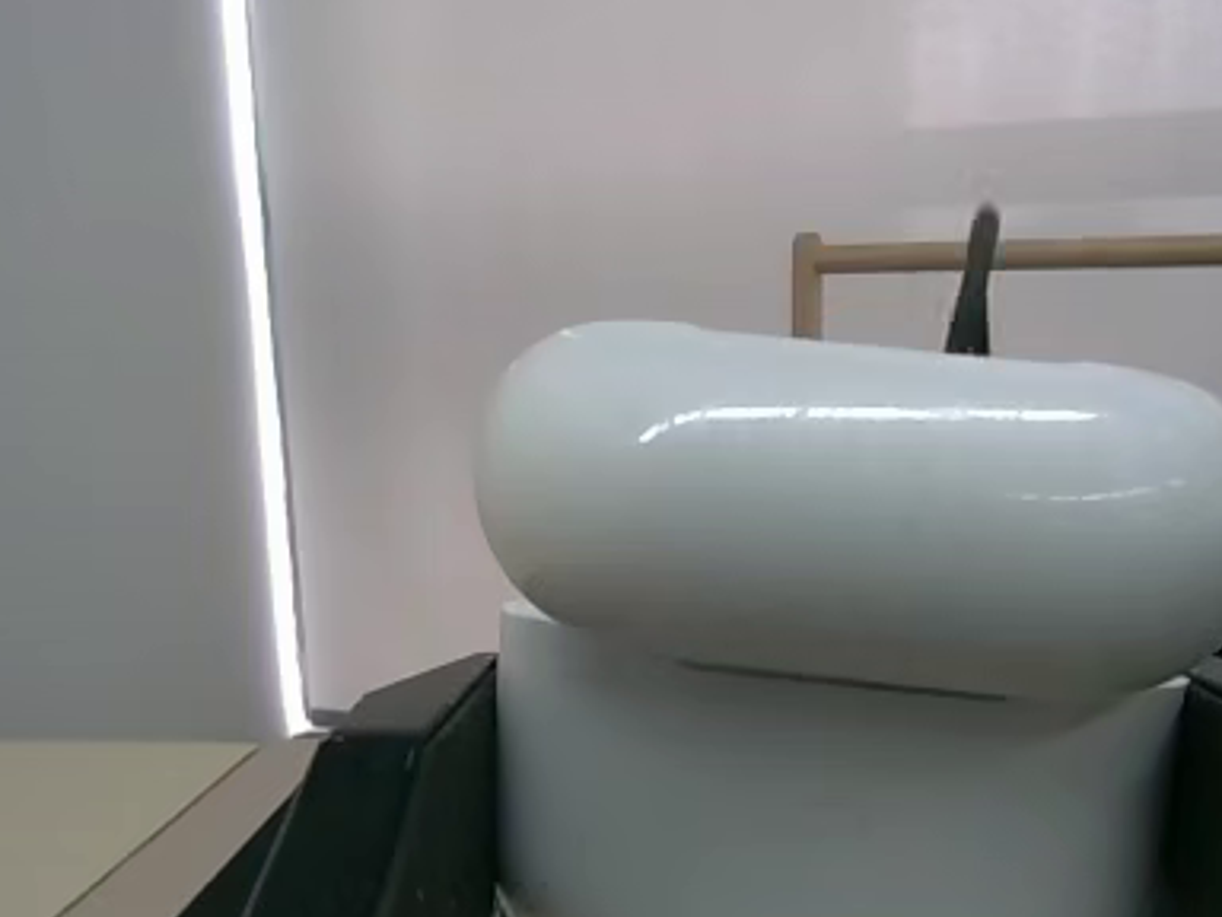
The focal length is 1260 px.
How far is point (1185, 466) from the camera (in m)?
0.076
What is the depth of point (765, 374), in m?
0.079
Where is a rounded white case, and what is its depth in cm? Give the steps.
Pixel: (844, 727)
Edge pixels: (500, 653), (1175, 717)
Size in pixels = sqrt((1175 - 500)**2 + (717 - 653)**2) = 678 px
Actual size ~ 5.0 cm
Depth = focal length * actual size / size in pixels = 1260 * 5.0 / 678 = 9.3 cm
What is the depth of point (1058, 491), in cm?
7.5
